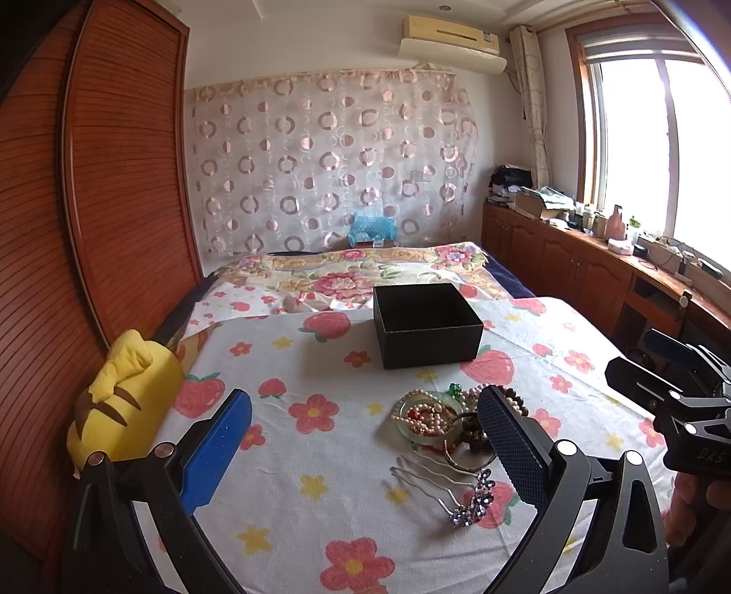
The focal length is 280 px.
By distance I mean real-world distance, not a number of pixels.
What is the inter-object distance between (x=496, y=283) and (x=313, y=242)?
4.815ft

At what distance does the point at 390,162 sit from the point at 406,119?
0.38m

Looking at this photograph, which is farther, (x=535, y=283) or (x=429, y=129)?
(x=429, y=129)

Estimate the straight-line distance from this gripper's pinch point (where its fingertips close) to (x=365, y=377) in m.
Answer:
0.21

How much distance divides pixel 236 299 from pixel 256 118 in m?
1.54

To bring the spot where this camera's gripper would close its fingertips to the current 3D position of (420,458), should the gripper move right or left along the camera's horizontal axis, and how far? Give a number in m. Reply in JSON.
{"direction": "right", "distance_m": 0.052}

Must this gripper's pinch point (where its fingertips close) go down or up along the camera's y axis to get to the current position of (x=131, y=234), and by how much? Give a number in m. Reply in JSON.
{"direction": "up", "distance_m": 0.295}

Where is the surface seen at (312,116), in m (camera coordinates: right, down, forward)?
(-0.387, -1.429, 1.690)

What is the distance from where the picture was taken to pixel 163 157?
0.81 metres

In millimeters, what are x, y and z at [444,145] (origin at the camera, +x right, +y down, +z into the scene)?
(620, -1294, 1871)

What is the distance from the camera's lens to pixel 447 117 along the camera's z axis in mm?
1758

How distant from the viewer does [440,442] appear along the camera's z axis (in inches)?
9.57

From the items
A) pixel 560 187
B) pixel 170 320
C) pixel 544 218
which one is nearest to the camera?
pixel 170 320

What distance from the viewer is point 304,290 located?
1.17m

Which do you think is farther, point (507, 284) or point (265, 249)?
point (265, 249)

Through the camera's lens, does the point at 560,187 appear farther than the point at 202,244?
No

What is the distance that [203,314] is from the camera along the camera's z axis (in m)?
0.86

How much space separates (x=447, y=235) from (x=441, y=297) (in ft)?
6.38

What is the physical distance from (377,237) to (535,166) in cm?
141.9

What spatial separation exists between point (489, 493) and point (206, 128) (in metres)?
2.48

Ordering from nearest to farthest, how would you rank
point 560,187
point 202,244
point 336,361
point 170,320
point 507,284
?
1. point 336,361
2. point 170,320
3. point 507,284
4. point 560,187
5. point 202,244

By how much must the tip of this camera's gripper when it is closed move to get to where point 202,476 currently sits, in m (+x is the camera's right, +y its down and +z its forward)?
(-0.048, 0.015, -0.068)

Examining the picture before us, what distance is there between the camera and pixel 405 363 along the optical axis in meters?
0.34

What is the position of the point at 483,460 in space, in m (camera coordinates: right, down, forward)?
(0.113, 0.143, 0.224)

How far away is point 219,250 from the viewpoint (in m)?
2.07

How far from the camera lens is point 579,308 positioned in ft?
4.09

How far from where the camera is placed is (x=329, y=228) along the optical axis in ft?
7.00
